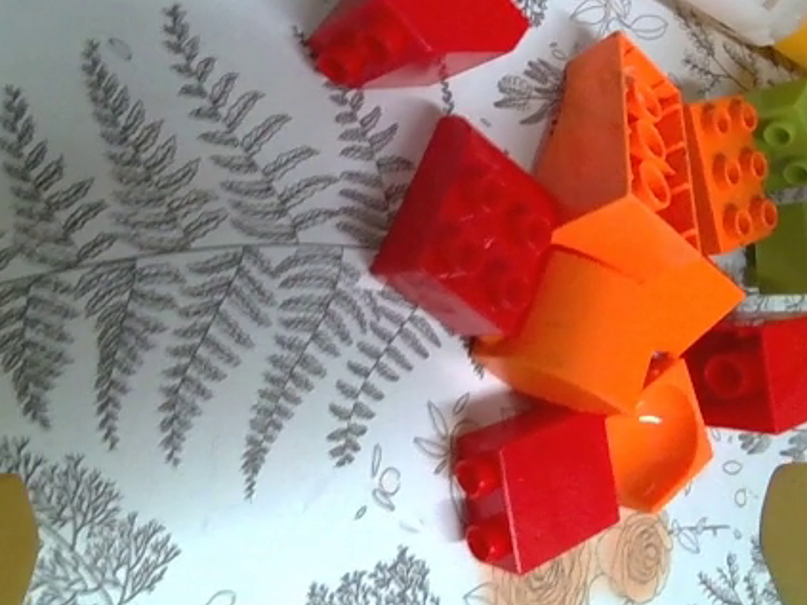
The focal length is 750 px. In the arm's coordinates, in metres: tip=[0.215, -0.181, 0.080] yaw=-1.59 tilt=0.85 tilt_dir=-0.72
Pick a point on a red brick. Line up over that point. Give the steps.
Red brick: at (540, 483)
Where the gripper would land: (197, 447)
Error right in the picture ~ 0.080 m
Error up in the picture ~ -0.013 m
Picture right, in the arm's axes = (cos(yaw), sin(yaw)) = (cos(-1.59), sin(-1.59)) = (-0.019, -1.000)
Picture up, in the arm's axes = (-sin(yaw), cos(yaw)) = (1.000, -0.019)
Move = error right * picture right + error up * picture up = 0.080 * (-0.019, -1.000) + (-0.013) * (1.000, -0.019) = (-0.015, -0.080) m
Goal = tip + move = (0.215, -0.181) + (-0.015, -0.080) = (0.200, -0.261) m
Distance to move = sqrt((-0.015)**2 + (-0.080)**2) = 0.081 m
Lined up before the move (within 0.02 m)? 0.081 >= 0.02, so no
